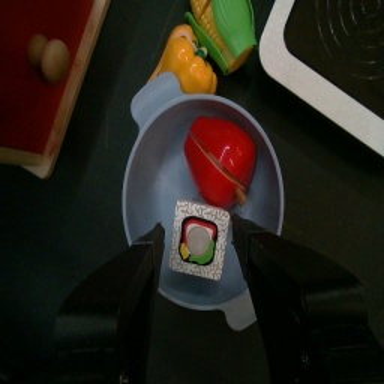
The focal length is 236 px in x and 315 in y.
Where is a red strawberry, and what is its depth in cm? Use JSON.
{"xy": [224, 157], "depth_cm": 16.8}
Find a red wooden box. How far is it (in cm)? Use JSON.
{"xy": [45, 75], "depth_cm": 16.1}
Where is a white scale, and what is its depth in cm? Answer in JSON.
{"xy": [338, 68], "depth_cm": 18.5}
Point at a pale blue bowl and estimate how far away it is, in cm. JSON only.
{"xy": [147, 158], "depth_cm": 18.7}
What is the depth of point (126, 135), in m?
0.219
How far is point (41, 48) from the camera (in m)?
0.157
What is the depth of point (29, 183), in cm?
22.5
